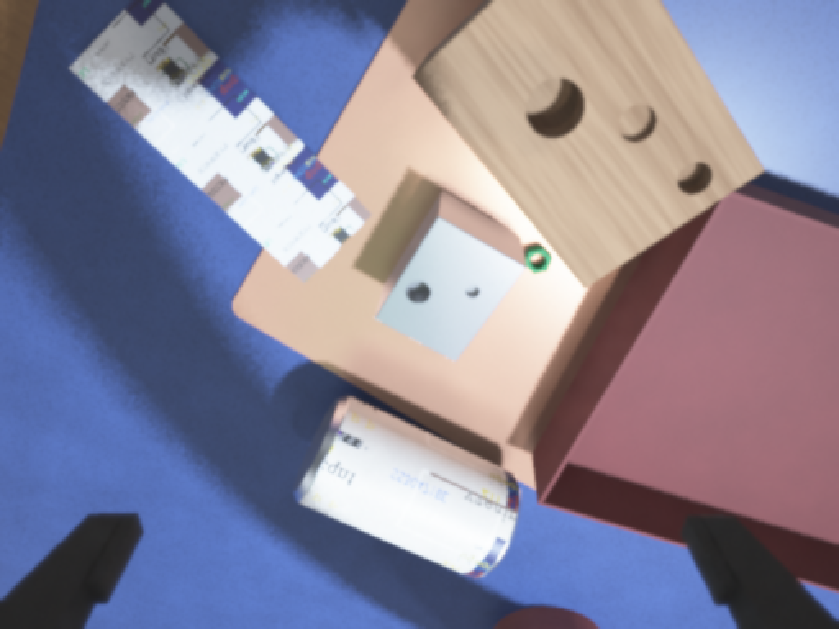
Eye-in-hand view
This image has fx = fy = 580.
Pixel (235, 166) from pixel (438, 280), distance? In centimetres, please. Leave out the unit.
11
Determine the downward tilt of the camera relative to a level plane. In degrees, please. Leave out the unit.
61
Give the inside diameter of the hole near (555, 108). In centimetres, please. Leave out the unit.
2
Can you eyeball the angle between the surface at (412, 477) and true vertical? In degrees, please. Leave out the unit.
38
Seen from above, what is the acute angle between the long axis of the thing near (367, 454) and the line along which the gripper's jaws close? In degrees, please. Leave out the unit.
28
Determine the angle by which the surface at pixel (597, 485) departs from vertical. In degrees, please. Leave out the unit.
0
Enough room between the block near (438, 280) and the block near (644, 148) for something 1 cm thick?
Yes
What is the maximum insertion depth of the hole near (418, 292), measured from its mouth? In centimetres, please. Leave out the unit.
1
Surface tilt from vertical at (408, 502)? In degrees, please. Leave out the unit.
60
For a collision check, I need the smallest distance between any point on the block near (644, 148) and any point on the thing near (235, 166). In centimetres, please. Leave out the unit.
7
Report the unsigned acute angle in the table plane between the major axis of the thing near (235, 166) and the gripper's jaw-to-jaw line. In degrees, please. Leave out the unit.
46
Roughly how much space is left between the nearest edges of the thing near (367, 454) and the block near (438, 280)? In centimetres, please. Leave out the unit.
6
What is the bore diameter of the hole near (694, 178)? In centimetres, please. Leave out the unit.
1
